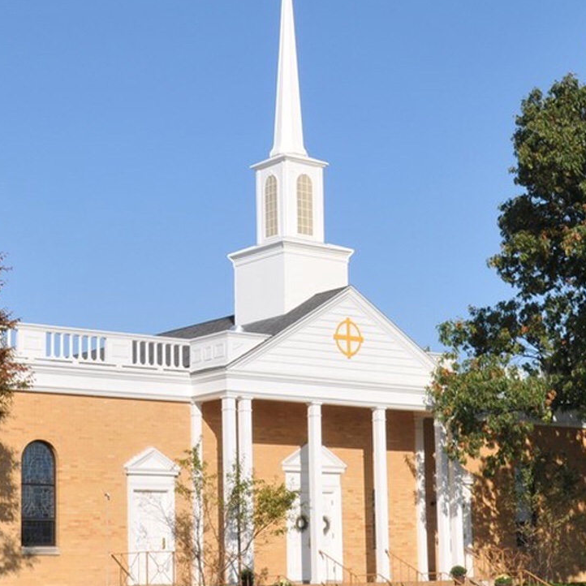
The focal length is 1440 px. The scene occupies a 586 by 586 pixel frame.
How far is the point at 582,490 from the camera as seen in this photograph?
1812 inches

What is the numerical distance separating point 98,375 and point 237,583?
246 inches

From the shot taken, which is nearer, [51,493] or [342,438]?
[51,493]

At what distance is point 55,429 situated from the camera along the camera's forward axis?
3508cm

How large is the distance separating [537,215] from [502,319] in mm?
3153

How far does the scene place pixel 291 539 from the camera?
39487 millimetres

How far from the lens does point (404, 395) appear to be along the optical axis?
40677mm

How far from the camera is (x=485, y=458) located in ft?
141

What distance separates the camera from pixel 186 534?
37.2m

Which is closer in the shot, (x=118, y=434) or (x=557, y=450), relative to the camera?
(x=118, y=434)

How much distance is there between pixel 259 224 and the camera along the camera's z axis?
43271 millimetres

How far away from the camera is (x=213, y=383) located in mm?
37284

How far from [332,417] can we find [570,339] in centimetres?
713

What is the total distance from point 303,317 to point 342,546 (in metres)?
7.06

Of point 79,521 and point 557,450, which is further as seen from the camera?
point 557,450

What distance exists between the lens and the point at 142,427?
121ft

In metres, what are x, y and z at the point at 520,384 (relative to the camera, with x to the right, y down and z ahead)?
(6.14, 2.47, 38.87)

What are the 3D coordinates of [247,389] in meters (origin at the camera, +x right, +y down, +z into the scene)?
(-1.17, 2.50, 37.28)

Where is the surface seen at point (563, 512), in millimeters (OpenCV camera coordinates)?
(8262, 6705, 43924)

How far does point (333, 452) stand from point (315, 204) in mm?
7599

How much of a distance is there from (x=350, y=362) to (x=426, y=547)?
6686mm
